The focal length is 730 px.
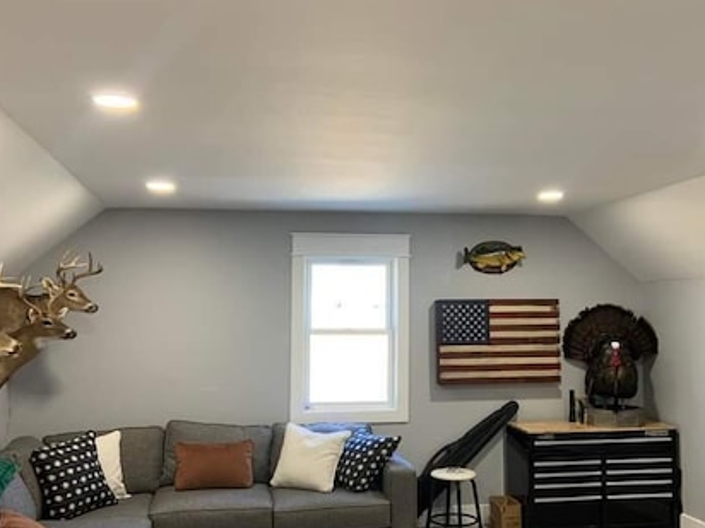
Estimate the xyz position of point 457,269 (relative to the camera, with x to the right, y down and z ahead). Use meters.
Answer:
(0.84, 0.04, 5.78)

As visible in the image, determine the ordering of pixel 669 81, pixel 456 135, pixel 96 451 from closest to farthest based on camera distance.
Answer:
pixel 669 81, pixel 456 135, pixel 96 451

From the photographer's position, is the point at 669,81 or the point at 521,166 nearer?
the point at 669,81

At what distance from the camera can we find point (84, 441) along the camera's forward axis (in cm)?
471

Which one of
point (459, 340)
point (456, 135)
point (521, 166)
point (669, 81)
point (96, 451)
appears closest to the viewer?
point (669, 81)

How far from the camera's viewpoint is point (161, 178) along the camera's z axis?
4367mm

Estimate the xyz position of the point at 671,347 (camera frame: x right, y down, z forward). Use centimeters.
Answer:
(250, 66, 555)

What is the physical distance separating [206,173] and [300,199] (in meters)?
0.95

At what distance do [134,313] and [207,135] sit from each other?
2.49 metres

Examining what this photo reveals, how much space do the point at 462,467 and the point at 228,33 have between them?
13.9 ft

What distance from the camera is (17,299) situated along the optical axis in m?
4.54

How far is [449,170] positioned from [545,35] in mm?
1912

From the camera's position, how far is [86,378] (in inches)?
211

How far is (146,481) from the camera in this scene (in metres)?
4.97

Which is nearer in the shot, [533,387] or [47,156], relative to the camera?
[47,156]

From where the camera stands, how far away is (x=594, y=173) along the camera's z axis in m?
4.14

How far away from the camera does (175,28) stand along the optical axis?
214cm

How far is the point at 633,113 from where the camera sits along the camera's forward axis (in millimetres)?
2932

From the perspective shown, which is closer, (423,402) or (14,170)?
(14,170)

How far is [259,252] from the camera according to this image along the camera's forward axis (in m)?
5.60

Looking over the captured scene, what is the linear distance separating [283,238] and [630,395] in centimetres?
299

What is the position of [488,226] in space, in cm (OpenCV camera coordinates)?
(110, -30, 585)

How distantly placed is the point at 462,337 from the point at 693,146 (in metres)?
2.60
